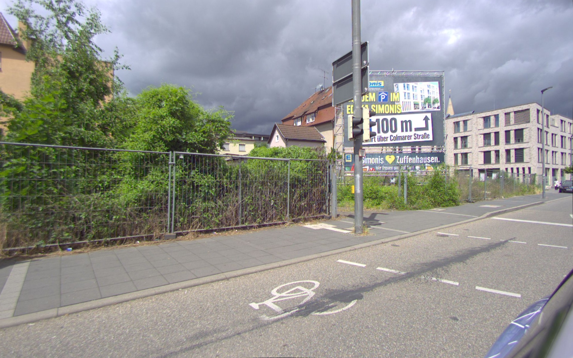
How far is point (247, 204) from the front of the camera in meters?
8.12

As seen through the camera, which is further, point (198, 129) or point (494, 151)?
point (494, 151)

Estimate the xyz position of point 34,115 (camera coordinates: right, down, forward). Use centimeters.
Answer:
(-547, -128, 652)

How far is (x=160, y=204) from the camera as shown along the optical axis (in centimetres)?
719

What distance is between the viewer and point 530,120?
170 feet

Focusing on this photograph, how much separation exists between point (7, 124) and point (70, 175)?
6.47 ft

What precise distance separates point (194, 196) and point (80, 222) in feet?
8.06

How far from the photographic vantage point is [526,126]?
52552 millimetres

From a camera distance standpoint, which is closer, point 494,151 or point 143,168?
point 143,168

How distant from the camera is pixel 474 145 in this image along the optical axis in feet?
197

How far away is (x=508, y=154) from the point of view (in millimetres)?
54882

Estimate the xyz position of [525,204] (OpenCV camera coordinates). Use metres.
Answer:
(12.35, 1.42, 15.04)

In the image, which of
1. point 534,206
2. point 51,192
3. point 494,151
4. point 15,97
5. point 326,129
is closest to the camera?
point 51,192

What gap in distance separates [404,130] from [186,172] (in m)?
13.8

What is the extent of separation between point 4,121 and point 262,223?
19.4ft

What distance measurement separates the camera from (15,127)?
5.79m

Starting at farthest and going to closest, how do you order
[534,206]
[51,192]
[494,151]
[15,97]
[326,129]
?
[494,151] → [326,129] → [534,206] → [15,97] → [51,192]

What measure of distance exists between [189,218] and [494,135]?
2605 inches

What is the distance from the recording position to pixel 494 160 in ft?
187

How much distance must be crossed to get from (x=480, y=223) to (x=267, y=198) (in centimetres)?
694

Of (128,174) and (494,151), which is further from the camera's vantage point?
(494,151)

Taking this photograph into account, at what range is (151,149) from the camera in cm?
729

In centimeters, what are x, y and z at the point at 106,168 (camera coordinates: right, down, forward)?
(-459, -17, 774)
